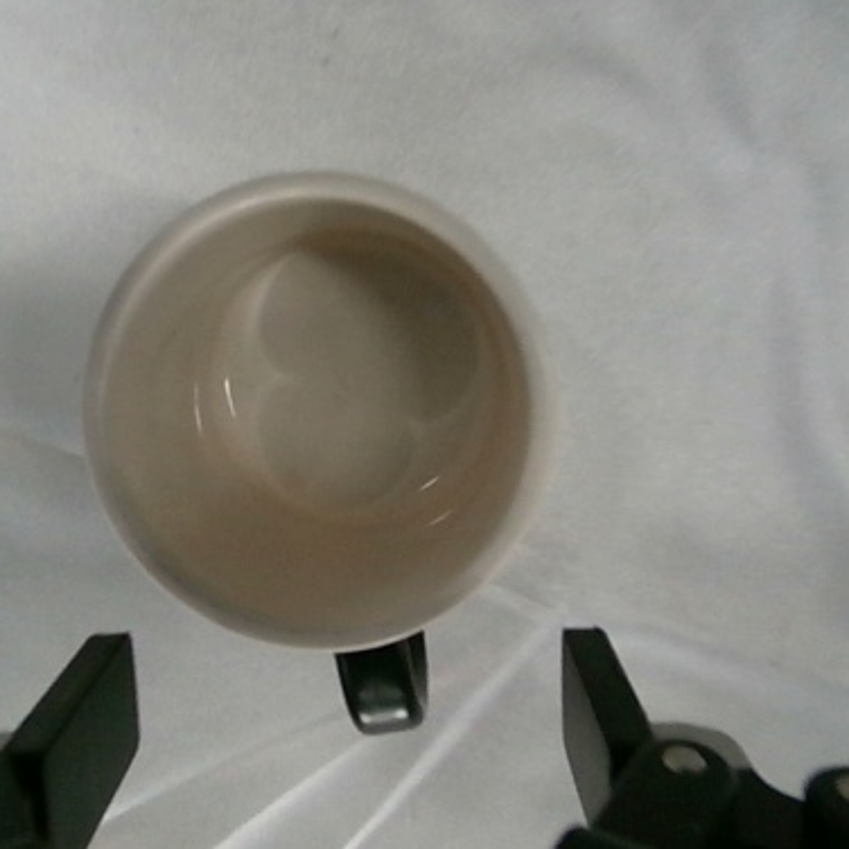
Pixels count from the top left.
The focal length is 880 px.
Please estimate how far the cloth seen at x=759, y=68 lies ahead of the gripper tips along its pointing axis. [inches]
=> 4.7 inches
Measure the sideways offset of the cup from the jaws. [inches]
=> left: 0.8 inches
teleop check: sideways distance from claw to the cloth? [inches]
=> right: 4.8 inches
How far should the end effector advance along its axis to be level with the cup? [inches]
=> 3.9 inches
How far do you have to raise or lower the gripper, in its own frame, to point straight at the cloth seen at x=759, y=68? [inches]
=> up: 5.1 inches
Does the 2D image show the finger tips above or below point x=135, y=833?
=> above
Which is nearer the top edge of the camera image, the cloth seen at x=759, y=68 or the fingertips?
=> the cloth seen at x=759, y=68
